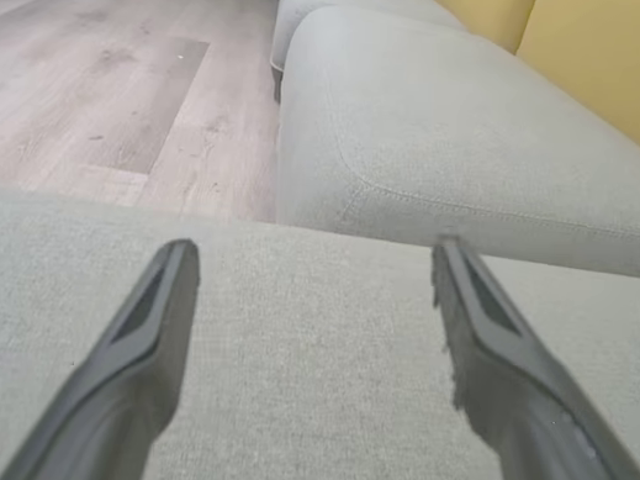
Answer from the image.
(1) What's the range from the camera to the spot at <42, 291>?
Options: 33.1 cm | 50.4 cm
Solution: 33.1 cm
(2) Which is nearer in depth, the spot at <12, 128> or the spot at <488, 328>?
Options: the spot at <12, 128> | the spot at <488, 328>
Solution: the spot at <488, 328>
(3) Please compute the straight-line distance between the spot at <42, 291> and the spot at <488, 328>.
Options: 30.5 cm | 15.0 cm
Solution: 30.5 cm
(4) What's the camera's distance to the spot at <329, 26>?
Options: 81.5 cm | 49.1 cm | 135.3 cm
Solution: 135.3 cm
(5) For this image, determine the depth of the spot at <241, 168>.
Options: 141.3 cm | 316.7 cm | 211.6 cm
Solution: 141.3 cm
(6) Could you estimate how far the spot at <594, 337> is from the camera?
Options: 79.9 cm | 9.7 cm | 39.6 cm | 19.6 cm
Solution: 39.6 cm
